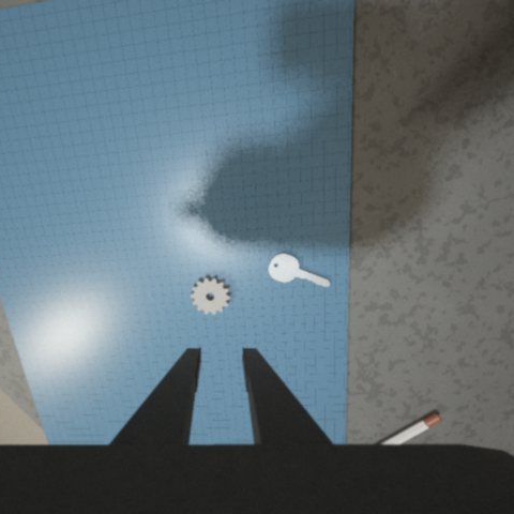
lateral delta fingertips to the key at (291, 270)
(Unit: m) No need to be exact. Close to 0.06 m to the right.
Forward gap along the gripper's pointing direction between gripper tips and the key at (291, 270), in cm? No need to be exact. Approx. 12 cm.
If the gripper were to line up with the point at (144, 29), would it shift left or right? Left, as far as I can tell.
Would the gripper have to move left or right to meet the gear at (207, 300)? Left.
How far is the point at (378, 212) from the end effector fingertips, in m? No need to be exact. The gap is 0.17 m.
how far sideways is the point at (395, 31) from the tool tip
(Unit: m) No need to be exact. Maybe 0.11 m to the right.
